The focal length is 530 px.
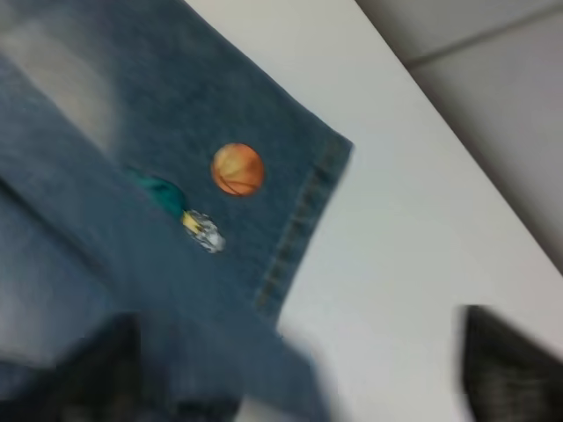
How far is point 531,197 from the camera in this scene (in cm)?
40.6

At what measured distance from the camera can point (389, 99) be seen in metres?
0.350

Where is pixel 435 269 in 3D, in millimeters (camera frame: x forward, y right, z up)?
(364, 102, -39)

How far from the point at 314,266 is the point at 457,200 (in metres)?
0.123

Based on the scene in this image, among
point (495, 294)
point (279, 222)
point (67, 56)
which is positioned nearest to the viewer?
point (67, 56)

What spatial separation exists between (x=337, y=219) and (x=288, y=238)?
0.141ft

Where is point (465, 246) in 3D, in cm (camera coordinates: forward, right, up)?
(37.7, 12.7, -2.4)

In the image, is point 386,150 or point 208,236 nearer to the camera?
point 208,236

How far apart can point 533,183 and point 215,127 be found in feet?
0.806

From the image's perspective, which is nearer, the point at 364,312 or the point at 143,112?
the point at 143,112

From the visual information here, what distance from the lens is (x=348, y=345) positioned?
0.332 meters

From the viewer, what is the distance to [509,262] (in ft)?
1.300

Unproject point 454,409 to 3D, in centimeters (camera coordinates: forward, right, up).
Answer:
(37.0, 11.7, -13.5)

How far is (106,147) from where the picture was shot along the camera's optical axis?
258 millimetres

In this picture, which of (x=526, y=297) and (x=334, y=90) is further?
(x=526, y=297)

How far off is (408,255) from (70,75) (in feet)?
0.748

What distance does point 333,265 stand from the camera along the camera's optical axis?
32.8cm

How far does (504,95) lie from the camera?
1.129 feet

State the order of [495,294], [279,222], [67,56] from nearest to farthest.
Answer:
[67,56] < [279,222] < [495,294]

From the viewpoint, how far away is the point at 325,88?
32.7 cm

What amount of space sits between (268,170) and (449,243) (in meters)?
0.151

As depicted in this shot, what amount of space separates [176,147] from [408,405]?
0.737 ft

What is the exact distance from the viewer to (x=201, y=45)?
0.902ft
